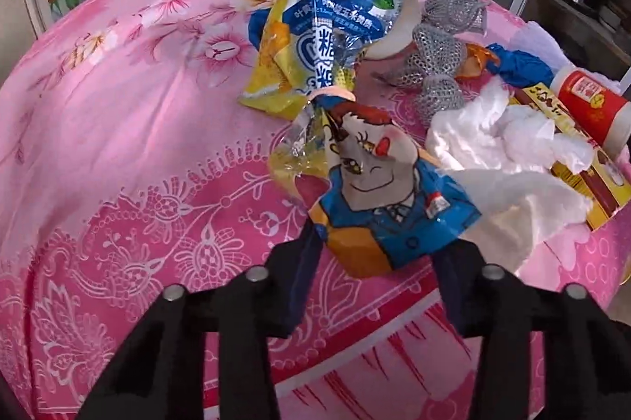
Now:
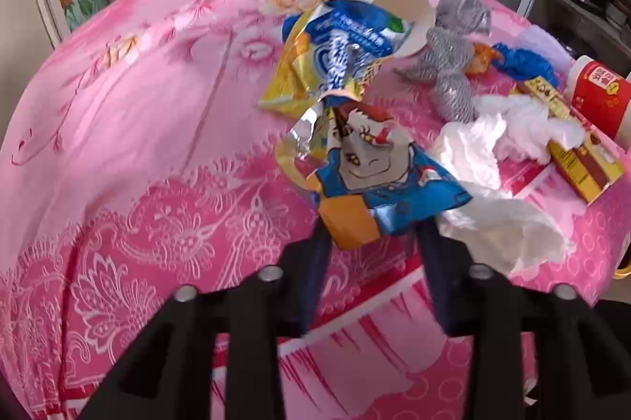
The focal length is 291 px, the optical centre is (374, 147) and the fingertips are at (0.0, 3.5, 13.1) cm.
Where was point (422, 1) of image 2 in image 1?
out of view
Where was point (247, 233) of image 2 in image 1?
[197, 271]
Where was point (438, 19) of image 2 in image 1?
[427, 15]
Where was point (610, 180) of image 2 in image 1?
[619, 205]
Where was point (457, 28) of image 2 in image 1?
[448, 26]
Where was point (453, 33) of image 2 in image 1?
[443, 32]
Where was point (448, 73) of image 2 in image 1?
[436, 79]
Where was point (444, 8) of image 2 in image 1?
[434, 2]
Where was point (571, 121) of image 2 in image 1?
[577, 136]
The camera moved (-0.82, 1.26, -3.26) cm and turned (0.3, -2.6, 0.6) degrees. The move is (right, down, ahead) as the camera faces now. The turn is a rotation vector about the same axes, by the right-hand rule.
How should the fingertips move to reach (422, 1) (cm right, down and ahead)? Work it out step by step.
Match in image 1: out of view, so can't triangulate
Depth by eye ≈ 24.2 cm
Right of the camera ≈ 4.5 cm
Down from the camera ≈ -13.5 cm
From the fingertips = (right, down, depth) − fingertips = (4.5, -13.5, 24.2) − (0.0, 3.5, 13.1) = (4.5, -17.0, 11.1) cm
Would the fingertips close on that exact spot? no
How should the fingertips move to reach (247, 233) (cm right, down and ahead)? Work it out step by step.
Match in image 1: (197, 271)
Lens distortion: too large to triangulate
Depth by eye ≈ 15.0 cm
Right of the camera ≈ -7.2 cm
Down from the camera ≈ 4.9 cm
From the fingertips = (right, down, depth) − fingertips = (-7.2, 4.9, 15.0) − (0.0, 3.5, 13.1) = (-7.2, 1.4, 1.9) cm
Would the fingertips close on that exact spot? no
